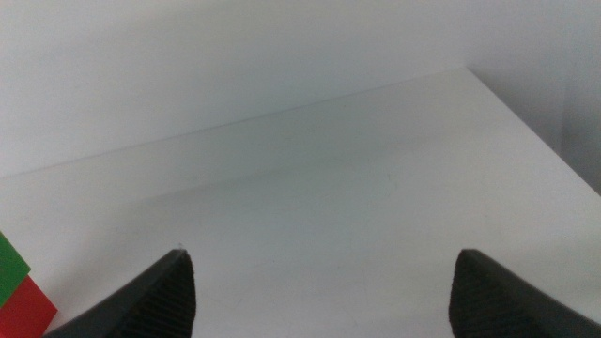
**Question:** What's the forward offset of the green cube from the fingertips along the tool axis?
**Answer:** 185 mm

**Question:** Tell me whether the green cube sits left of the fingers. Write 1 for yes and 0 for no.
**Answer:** 1

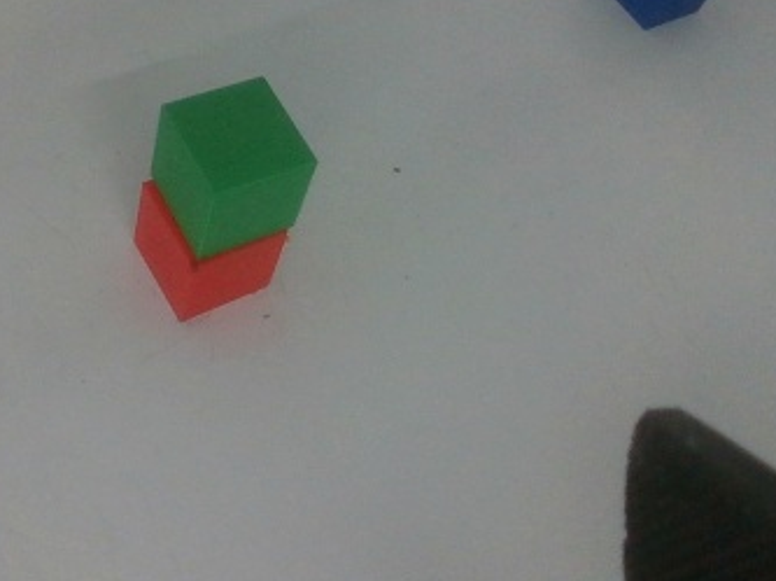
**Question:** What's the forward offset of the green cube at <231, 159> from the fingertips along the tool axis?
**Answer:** 305 mm

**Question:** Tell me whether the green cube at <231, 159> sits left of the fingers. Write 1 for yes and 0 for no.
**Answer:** 1

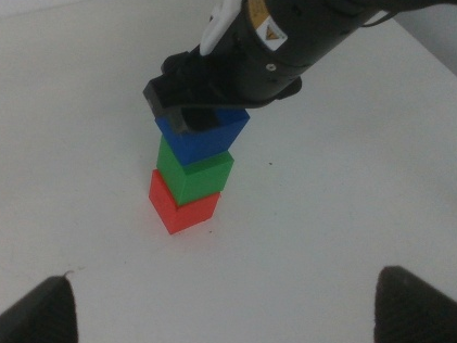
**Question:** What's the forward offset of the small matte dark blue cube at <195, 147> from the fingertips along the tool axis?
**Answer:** 271 mm

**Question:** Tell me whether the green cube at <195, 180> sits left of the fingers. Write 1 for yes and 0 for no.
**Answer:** 1

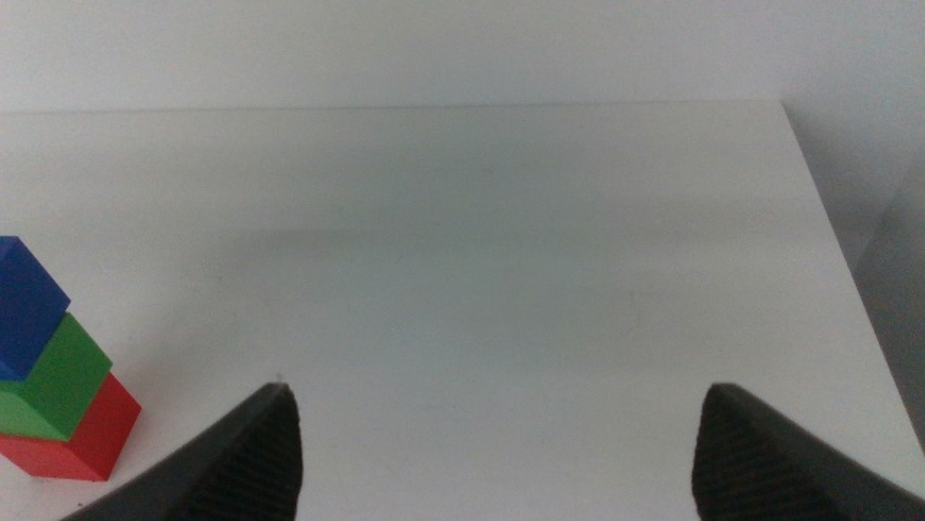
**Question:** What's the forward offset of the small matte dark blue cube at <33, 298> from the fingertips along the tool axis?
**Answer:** 196 mm

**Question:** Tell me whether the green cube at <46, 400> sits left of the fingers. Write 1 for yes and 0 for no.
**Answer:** 1

